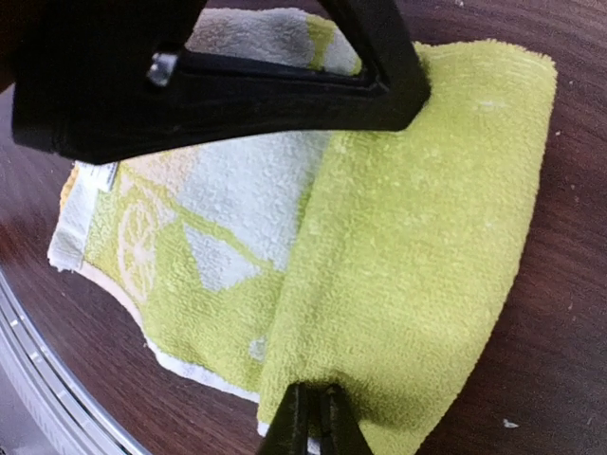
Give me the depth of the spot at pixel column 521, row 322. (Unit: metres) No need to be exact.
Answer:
The camera is 0.08 metres from the spot at pixel column 521, row 322.
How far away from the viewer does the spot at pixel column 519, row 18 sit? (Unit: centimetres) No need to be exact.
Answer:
Close to 8 centimetres.
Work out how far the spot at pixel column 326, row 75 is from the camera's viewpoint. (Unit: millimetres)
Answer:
Depth: 65 millimetres.
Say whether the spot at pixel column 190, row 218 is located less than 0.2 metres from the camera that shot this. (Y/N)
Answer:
Y
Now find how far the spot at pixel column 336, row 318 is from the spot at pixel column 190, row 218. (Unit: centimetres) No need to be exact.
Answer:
I get 5 centimetres.
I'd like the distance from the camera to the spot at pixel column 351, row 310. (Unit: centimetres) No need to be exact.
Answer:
It's roughly 8 centimetres from the lens.
